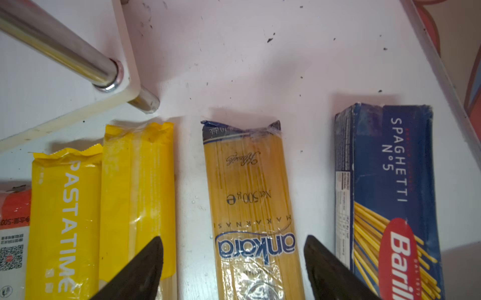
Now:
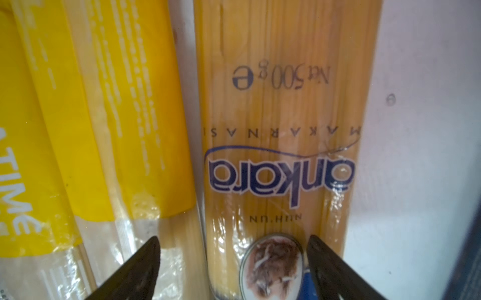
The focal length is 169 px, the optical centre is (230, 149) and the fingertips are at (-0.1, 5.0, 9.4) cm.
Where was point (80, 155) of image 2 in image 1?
[117, 240]
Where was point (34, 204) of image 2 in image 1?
[76, 270]
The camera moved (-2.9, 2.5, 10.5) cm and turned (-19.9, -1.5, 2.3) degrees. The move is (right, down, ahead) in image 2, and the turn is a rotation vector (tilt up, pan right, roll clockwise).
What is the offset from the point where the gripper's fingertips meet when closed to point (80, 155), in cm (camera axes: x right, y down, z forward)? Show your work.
In image 1: (117, 240)
Lens distortion: small, but non-square pixels can throw off triangulation
Estimated depth ≈ 8.9 cm
Right of the camera = (x − centre x) × depth / focal length = (80 − 230) × 8.9 / 169 = -7.9 cm
Down from the camera = (y − centre y) × depth / focal length = (155 − 149) × 8.9 / 169 = 0.3 cm
From the fingertips = (right, down, depth) − fingertips = (-7.9, 0.3, 8.9) − (-0.1, 5.0, 9.4) = (-7.8, -4.7, -0.5) cm
Would the fingertips close on that exact spot? no
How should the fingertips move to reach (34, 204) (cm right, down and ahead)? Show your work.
In image 1: (76, 270)
Lens distortion: small
Without the rotation = (76, 270) rotated by (19.9, 1.5, -2.3) degrees = (110, 200)
Parallax in x = 110 − 34 = 76 px
Pixels from centre = 110 − 230 = -120 px
Depth = (focal length × move right − pixels from centre × move ahead) / parallax = (169 × (-2.9) − (-120) × 10.5) / 76 = (-490.1 − (-1260)) / 76 = 769.9 / 76 = 10.1 cm
Right of the camera ≈ -11.8 cm
Down from the camera ≈ 3.1 cm
From the fingertips = (right, down, depth) − fingertips = (-11.8, 3.1, 10.1) − (-0.1, 5.0, 9.4) = (-11.7, -1.9, 0.7) cm
Would the fingertips close on that exact spot? no
